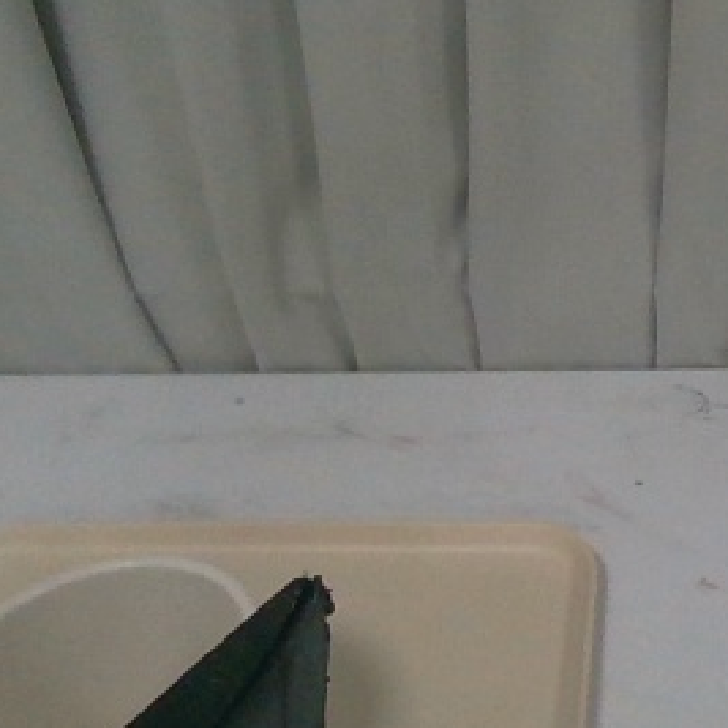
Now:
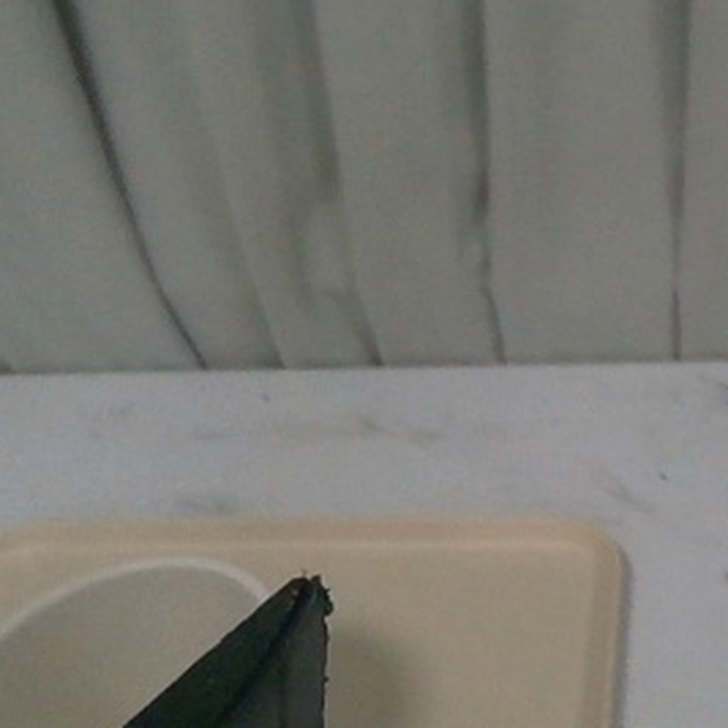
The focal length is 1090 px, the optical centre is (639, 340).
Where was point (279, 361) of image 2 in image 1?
[255, 364]
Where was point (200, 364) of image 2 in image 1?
[174, 367]
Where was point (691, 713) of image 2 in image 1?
[666, 716]
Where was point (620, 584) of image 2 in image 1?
[596, 589]
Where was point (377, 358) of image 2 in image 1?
[353, 363]
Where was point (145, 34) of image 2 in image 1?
[126, 35]
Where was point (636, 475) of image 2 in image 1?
[612, 482]
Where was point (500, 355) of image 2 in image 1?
[476, 361]
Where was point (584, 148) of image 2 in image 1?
[565, 156]
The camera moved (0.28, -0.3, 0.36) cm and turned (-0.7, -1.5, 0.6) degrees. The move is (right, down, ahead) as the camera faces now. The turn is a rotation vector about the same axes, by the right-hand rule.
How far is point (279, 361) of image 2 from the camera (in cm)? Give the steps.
Match in image 1: (255, 364)
Lens distortion: small
With the camera's turn undone = (255, 364) rotated by (0.7, 1.5, -0.6) degrees = (287, 354)
Parallax in x = 287 - 279 = 8 px, too small to triangulate
Depth ≈ 64.6 cm
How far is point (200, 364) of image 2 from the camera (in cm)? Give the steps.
Match in image 1: (174, 367)
Lens distortion: small
With the camera's turn undone = (174, 367) rotated by (0.7, 1.5, -0.6) degrees = (208, 358)
Parallax in x = 208 - 200 = 8 px, too small to triangulate
Depth ≈ 64.8 cm
